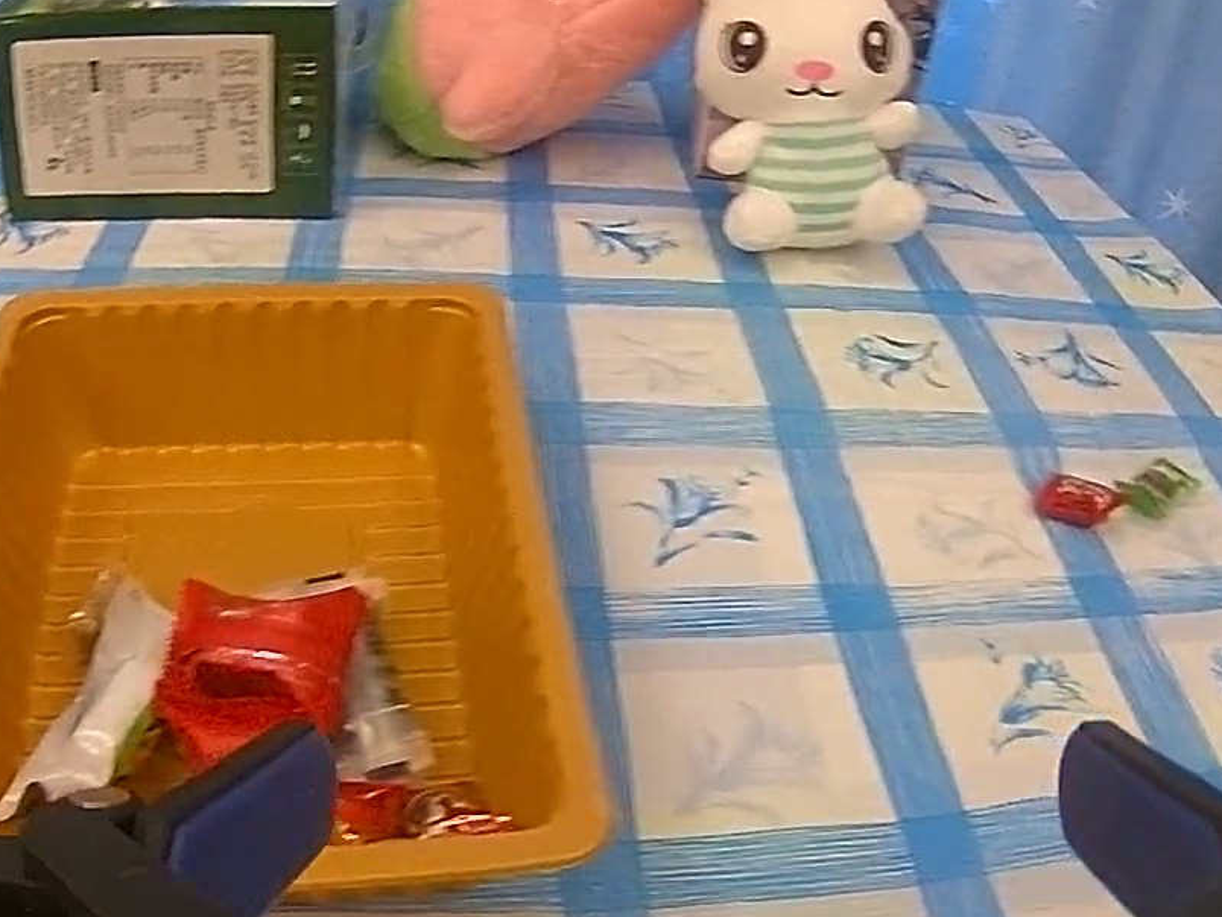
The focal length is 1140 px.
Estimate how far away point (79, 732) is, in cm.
31.1
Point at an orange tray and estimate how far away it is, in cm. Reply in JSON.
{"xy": [237, 438], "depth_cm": 45.5}
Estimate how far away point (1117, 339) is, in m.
0.641
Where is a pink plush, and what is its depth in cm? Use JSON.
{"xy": [506, 34], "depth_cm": 62.4}
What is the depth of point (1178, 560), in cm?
50.2
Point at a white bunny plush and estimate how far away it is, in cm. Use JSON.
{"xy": [803, 61], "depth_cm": 59.3}
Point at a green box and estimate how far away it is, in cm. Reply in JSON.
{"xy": [178, 67], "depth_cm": 53.4}
